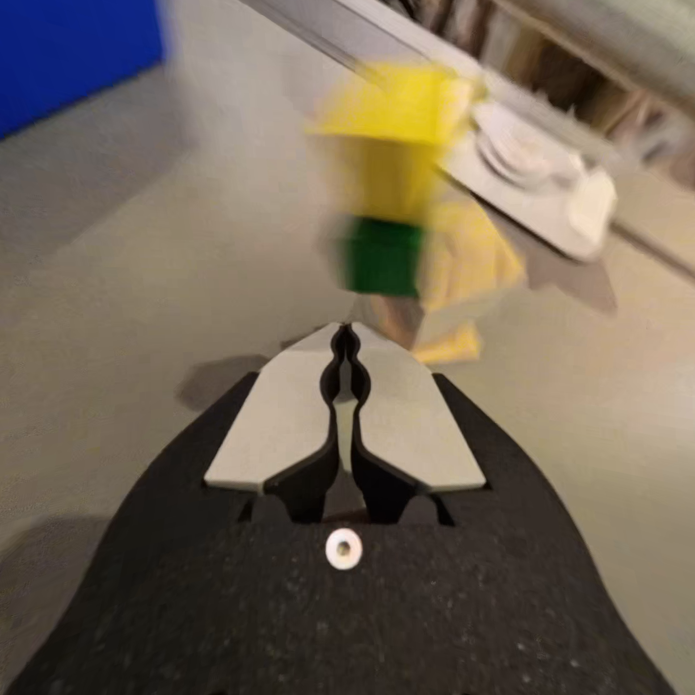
The depth of the surface at <636, 560> is 172 mm.
From the viewpoint of this photo, the surface at <678, 586> is 171 mm away.
Comparing how far the surface at <382, 199> and the surface at <362, 46> are from the camera, the farther is the surface at <362, 46>.
In this image, the depth of the surface at <72, 198> is roughly 186 mm.
From the viewpoint of this photo, the surface at <110, 312> is 165 mm away.
Relative to the camera, the surface at <46, 428> sits at a depth of 139 mm.
The vector from the surface at <46, 428> to the surface at <72, 198> has a length of 145 mm.
